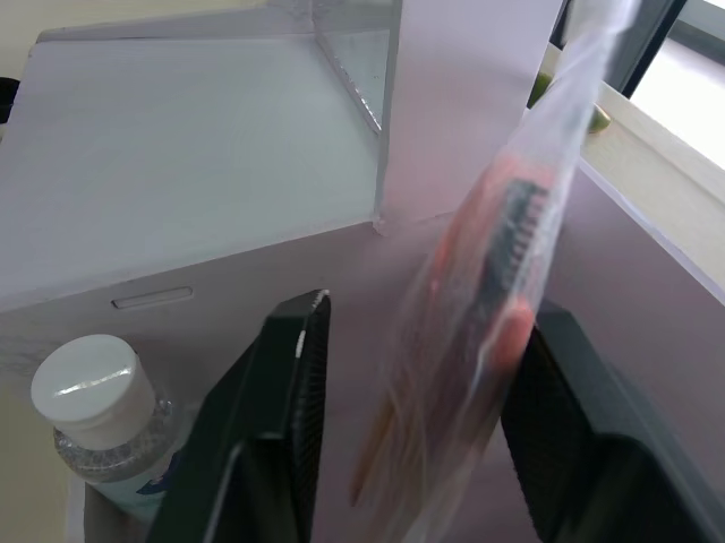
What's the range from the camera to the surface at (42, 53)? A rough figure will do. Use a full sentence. From where the picture was taken, the surface at (42, 53) is about 192 mm away.
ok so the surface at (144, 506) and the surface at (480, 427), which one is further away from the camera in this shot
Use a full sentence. Depth comparison of the surface at (144, 506) and the surface at (480, 427): the farther is the surface at (144, 506).
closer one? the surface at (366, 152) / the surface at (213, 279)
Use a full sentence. Looking at the surface at (366, 152) and the surface at (213, 279), what sits nearer the lens is the surface at (213, 279).
